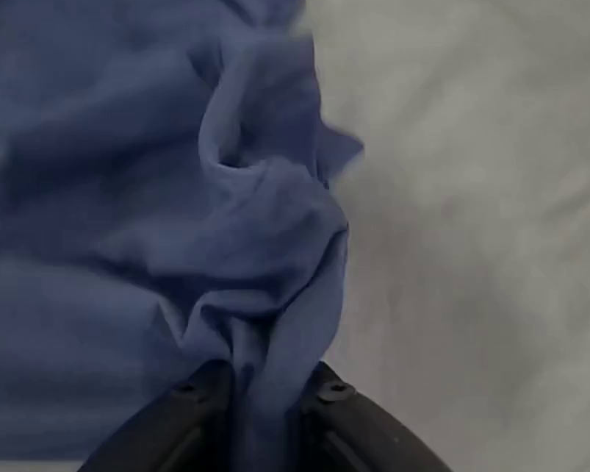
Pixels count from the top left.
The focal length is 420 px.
For the surface at (434,345) versus the surface at (248,308), the deeper object is the surface at (434,345).
